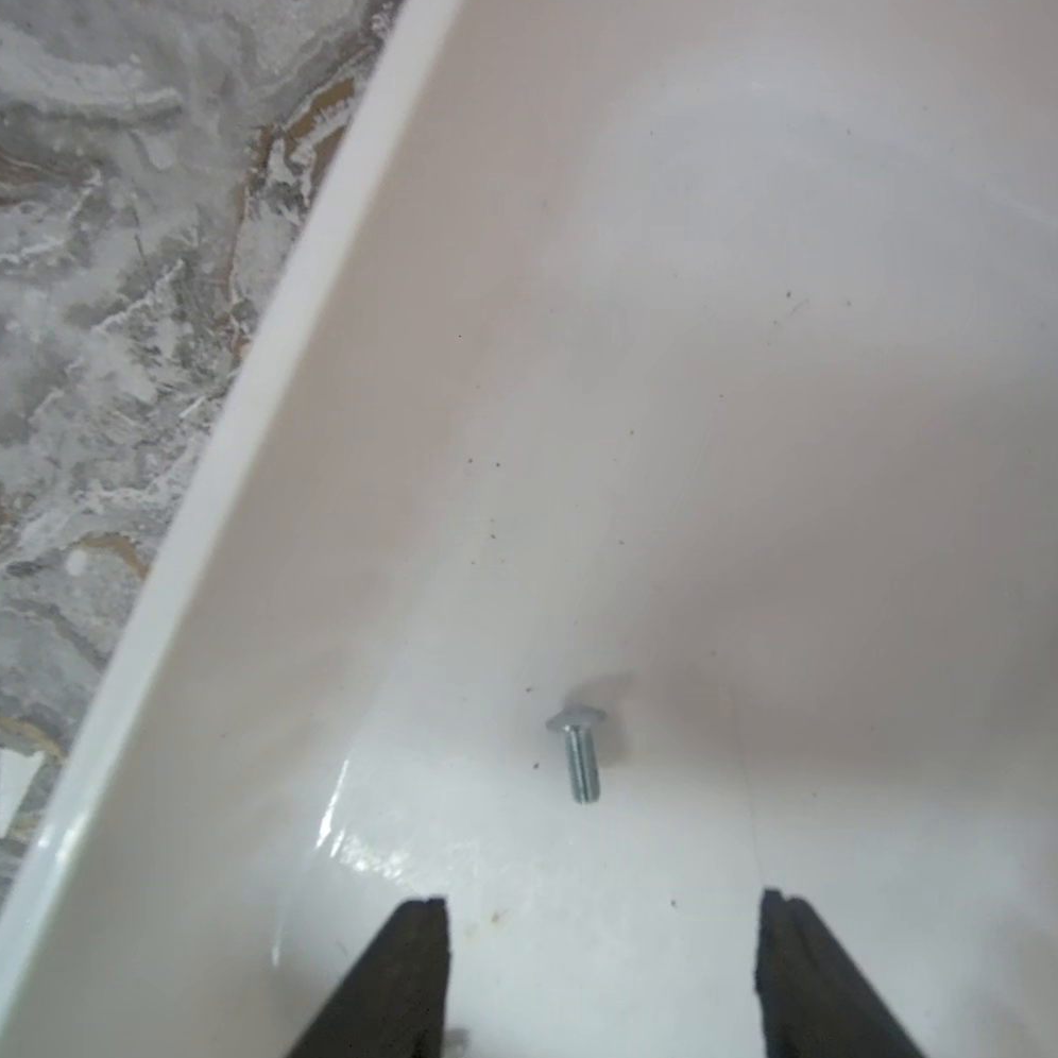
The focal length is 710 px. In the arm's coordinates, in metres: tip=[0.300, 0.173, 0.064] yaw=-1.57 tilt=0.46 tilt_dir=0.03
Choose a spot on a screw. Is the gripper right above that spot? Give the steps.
Screw: at (576, 721)
Spot straight below the gripper: (618, 787)
Gap right in the picture ≈ -0.009 m
Gap up in the picture ≈ 0.013 m
Picture right, in the arm's axes = (cos(yaw), sin(yaw)) = (cos(-1.57), sin(-1.57)) = (0.001, -1.000)
Picture up, in the arm's axes = (-sin(yaw), cos(yaw)) = (1.000, 0.001)
Move = gap right × picture right + gap up × picture up = -0.009 × (0.001, -1.000) + 0.013 × (1.000, 0.001) = (0.013, 0.009) m
Target = tip + move = (0.300, 0.173) + (0.013, 0.009) = (0.313, 0.182) m
Length of the move = √(0.013² + 0.009²) = 0.016 m
Lined up (within 0.02 m)? 0.016 < 0.02, so yes
